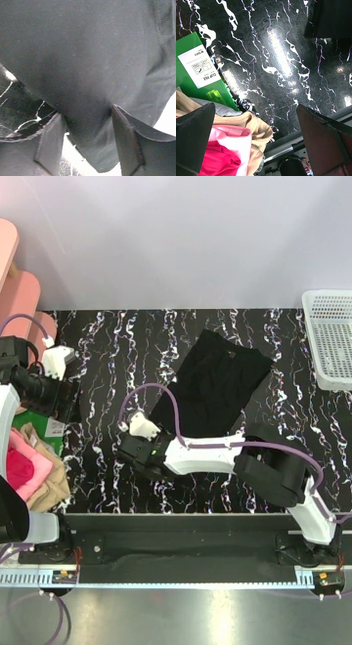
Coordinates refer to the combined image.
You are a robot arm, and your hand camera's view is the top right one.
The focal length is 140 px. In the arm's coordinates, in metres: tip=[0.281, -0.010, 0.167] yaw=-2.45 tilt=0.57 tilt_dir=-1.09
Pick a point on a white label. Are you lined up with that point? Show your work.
White label: at (199, 66)
Going straight down, the gripper lands at: (246, 75)
Gap right in the picture ≈ -0.090 m
Gap up in the picture ≈ 0.021 m
Picture right, in the arm's axes = (cos(yaw), sin(yaw)) = (cos(-2.45), sin(-2.45)) = (-0.770, -0.638)
Picture up, in the arm's axes = (-sin(yaw), cos(yaw)) = (0.638, -0.770)
Move = gap right * picture right + gap up * picture up = -0.090 * (-0.770, -0.638) + 0.021 * (0.638, -0.770) = (0.083, 0.041) m
Goal = tip + move = (0.281, -0.010) + (0.083, 0.041) = (0.364, 0.031) m
Distance to move = sqrt(0.083^2 + 0.041^2) = 0.093 m
Lined up (within 0.02 m)? 0.093 >= 0.02, so no
